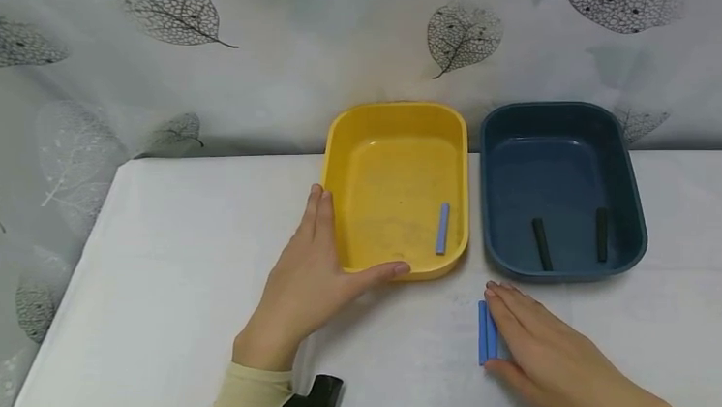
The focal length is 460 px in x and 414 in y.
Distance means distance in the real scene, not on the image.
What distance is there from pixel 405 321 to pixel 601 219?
26.2 centimetres

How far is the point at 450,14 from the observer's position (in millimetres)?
425

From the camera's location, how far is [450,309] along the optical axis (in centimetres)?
48.5

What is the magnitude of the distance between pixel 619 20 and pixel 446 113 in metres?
0.219

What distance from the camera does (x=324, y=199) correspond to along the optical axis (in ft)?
1.632

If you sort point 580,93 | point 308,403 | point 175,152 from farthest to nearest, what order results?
point 175,152 → point 580,93 → point 308,403

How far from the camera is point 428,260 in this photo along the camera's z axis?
1.693 feet

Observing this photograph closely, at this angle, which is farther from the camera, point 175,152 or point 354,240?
point 175,152

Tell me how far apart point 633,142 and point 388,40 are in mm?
340

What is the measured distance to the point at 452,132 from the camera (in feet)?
1.821

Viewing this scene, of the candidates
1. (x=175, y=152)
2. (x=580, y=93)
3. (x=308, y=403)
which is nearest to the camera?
(x=308, y=403)

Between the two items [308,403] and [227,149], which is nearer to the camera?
[308,403]

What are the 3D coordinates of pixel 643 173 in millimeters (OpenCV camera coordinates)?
(351, -43, 521)

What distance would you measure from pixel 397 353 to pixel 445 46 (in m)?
0.355

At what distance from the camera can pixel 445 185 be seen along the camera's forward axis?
1.810 ft

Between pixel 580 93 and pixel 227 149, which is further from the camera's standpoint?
pixel 227 149

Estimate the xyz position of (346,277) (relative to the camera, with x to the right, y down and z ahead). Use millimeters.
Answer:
(-12, 76, 431)

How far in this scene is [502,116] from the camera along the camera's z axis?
0.579m

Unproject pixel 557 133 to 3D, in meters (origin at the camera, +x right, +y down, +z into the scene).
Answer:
(0.249, -0.100, 0.555)

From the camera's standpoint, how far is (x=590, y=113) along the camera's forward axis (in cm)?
55.7

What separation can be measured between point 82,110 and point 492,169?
0.486m

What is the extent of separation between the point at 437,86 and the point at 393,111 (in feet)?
0.216

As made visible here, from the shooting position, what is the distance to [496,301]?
0.408 meters
